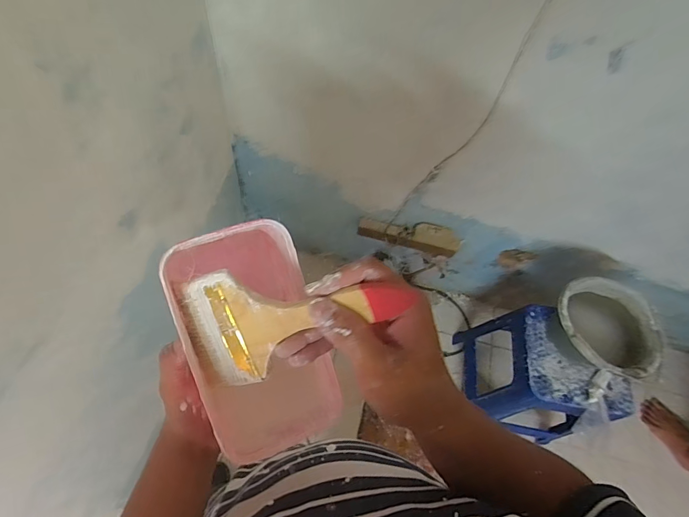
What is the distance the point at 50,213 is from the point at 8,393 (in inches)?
11.16

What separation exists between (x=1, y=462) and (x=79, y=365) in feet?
0.586

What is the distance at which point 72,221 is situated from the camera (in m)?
0.595

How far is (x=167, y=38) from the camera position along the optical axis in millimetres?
721

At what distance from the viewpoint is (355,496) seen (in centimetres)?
31.8

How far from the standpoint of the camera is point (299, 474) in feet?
1.174

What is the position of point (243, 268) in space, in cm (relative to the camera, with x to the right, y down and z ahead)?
(-10.0, 1.0, 37.9)

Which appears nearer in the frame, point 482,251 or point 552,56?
point 552,56

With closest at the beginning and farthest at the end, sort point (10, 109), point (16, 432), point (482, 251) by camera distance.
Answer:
point (10, 109), point (16, 432), point (482, 251)

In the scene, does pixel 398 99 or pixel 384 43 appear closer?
pixel 384 43

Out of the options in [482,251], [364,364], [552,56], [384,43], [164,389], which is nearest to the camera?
[364,364]

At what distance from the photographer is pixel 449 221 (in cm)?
130.4

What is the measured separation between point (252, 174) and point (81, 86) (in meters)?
0.724

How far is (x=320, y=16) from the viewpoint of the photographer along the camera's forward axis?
2.814 feet

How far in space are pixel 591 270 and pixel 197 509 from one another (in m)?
1.258

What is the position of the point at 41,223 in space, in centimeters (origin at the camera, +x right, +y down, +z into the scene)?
(-44.2, -5.2, 53.4)

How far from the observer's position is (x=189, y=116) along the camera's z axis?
2.913ft

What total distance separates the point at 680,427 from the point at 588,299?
35.75 inches

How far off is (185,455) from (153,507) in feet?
0.154

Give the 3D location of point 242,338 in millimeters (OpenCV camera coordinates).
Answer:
(-79, 61, 296)

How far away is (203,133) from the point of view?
98.4 cm

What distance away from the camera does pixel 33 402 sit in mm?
621

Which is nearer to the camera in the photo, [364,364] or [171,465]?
[364,364]
